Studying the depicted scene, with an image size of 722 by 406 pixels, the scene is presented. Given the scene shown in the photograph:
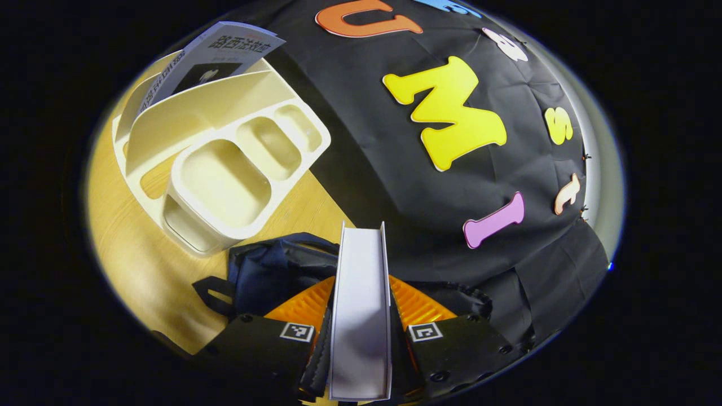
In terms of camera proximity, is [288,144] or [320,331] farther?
[288,144]

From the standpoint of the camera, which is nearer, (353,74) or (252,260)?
(252,260)

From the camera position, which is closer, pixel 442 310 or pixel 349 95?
pixel 442 310

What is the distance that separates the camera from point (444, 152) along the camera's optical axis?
1.469 feet

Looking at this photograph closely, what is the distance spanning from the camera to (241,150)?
0.162 m

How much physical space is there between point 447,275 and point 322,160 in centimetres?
66.0

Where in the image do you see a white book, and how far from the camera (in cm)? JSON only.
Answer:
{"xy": [361, 316], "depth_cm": 9.3}

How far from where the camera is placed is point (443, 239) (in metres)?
0.581

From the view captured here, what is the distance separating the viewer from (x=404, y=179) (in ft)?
1.641

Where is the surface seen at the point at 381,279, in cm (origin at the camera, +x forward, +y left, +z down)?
(12.2, -1.5, 6.3)

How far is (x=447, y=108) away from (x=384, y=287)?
508 millimetres

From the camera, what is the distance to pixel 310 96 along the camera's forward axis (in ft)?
1.261

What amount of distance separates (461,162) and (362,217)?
381 millimetres

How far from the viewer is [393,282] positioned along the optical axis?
0.126m

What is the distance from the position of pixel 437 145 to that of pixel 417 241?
0.381m

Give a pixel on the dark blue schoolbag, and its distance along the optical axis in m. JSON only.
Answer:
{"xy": [276, 270], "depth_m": 0.235}

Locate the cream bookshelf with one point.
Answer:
[225,163]

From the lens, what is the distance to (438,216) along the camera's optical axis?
54.5 centimetres

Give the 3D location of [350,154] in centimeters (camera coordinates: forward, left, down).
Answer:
(47.9, 2.7, -16.1)

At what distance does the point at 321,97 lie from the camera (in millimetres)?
389
